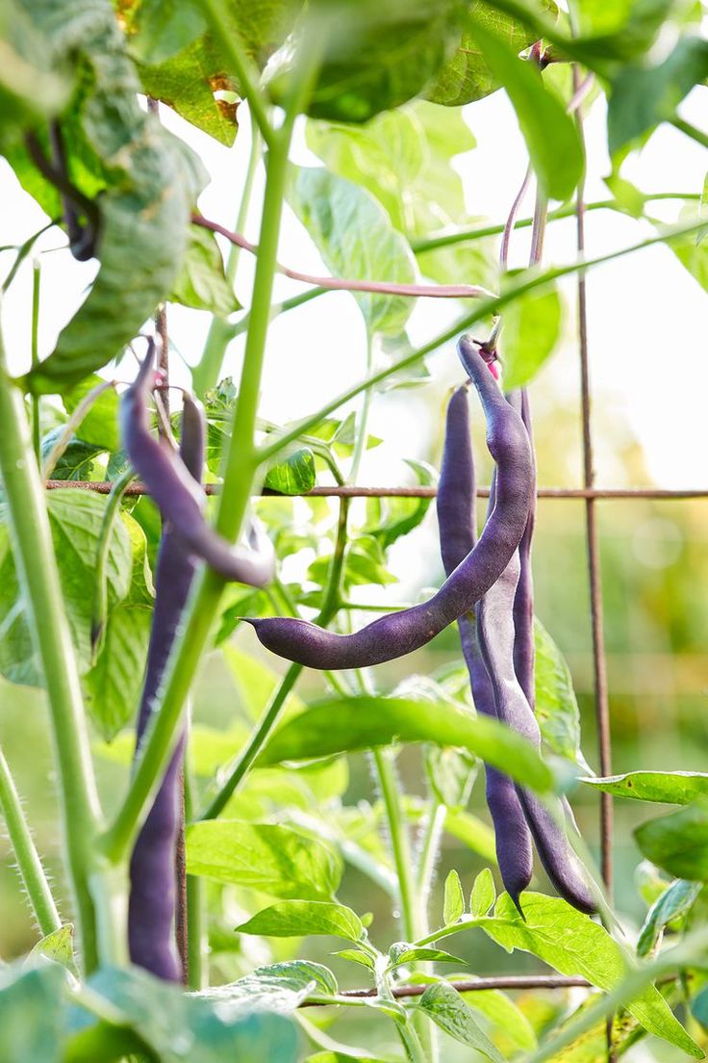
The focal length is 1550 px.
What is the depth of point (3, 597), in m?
0.550
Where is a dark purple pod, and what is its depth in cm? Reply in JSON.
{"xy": [166, 799], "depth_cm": 42.2}
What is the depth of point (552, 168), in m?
0.415
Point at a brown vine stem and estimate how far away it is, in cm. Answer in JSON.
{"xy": [351, 282], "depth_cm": 49.6}
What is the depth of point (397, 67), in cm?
43.3
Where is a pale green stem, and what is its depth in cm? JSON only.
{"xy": [231, 491], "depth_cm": 39.7}
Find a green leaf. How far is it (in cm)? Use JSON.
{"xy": [403, 726], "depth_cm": 39.6}
